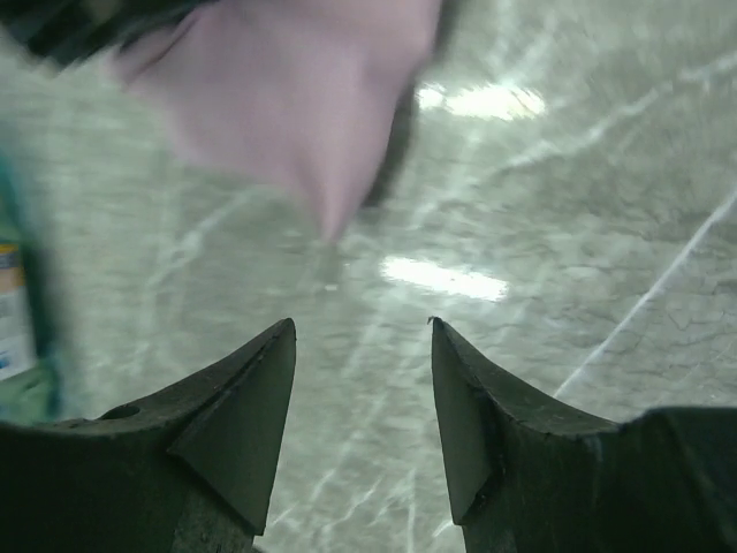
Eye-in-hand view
> Horizontally speaking, is the pink cloth at 272,91 right of the tool tip?
No
> How far ahead of the fingertips is the small white label at 19,357, measured along the gripper's pointing direction, in millimetres? Answer in a sentence.
Ignoring sideways offset, the small white label at 19,357 is ahead of the fingertips along the gripper's pointing direction by 129mm.
> Looking at the image, does the small white label at 19,357 sit to the right of the end effector?
No
